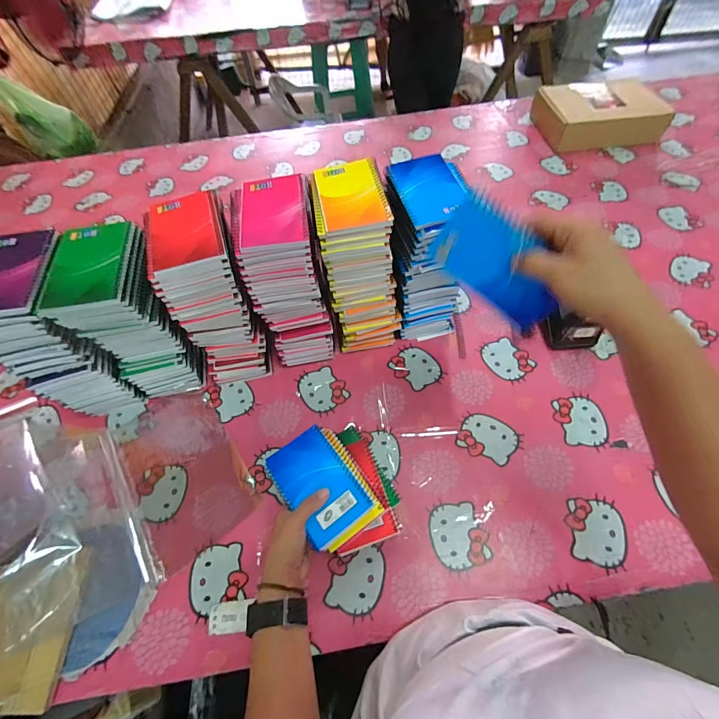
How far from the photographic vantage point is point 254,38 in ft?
5.097

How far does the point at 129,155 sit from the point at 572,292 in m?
1.237

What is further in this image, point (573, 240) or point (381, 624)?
point (381, 624)

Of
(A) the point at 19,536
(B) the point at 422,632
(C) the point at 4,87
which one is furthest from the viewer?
(C) the point at 4,87

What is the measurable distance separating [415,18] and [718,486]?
1.839m

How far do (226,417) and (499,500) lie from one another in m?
0.435

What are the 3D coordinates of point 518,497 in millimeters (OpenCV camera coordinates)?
(223, 192, 490)

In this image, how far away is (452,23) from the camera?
4.558 ft

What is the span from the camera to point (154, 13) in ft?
5.598

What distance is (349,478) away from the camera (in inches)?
17.74

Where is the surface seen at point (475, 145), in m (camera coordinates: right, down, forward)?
(0.316, -0.581, 0.935)

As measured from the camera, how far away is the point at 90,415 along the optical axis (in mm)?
595

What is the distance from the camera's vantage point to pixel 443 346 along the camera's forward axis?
62.1 cm

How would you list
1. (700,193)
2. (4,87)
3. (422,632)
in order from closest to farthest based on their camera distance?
(422,632) < (700,193) < (4,87)

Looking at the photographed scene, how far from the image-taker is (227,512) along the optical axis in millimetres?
505

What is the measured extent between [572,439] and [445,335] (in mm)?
256

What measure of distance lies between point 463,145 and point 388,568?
3.306 ft

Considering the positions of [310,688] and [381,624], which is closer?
[310,688]

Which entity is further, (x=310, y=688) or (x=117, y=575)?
(x=117, y=575)

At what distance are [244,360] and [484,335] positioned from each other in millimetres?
418

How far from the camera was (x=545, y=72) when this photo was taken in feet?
5.920

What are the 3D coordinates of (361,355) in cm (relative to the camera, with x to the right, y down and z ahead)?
(0.4, -0.8, 62.5)

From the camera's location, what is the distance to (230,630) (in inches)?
17.36
